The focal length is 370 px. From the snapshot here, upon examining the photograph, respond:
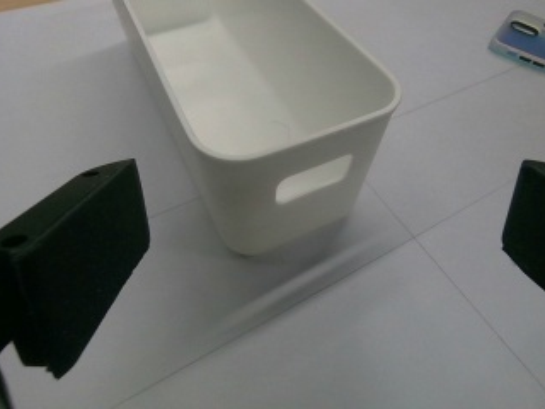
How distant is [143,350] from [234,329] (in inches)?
1.80

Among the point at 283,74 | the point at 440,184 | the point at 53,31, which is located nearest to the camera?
the point at 440,184

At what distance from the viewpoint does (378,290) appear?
207 mm

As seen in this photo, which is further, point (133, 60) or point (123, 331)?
point (133, 60)

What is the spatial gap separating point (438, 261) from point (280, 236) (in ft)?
0.321

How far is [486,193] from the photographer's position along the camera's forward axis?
0.803ft

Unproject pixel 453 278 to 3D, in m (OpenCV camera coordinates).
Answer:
(0.107, 0.044, 0.210)

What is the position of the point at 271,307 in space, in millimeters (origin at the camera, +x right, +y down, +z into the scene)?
(0, 56, 203)

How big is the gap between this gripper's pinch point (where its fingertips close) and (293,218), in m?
0.093

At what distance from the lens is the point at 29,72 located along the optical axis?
325 millimetres

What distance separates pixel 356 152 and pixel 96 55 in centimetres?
27.9

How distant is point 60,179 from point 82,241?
0.215 metres

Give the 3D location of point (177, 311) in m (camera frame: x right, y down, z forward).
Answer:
(-0.050, 0.057, 0.203)

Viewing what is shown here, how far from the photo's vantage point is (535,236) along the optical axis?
7.6 cm

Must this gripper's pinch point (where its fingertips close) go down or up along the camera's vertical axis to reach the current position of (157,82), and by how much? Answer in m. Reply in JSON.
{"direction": "up", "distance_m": 0.058}

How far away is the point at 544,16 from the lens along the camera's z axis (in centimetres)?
38.1

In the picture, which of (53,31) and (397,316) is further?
(53,31)

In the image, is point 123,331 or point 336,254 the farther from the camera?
point 336,254

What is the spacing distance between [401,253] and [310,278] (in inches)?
2.30

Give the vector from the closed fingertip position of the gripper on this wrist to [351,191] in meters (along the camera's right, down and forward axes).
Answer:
(0.032, -0.003, 0.099)

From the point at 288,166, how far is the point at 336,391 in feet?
0.367

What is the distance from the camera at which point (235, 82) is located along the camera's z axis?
0.313 meters

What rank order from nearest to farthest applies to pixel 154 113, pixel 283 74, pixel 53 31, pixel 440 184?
1. pixel 440 184
2. pixel 283 74
3. pixel 154 113
4. pixel 53 31

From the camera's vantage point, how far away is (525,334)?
0.190 m

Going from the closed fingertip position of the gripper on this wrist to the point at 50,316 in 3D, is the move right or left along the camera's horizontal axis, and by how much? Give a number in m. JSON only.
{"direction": "left", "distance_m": 0.050}

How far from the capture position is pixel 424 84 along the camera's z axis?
314 mm

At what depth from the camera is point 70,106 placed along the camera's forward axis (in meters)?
0.300
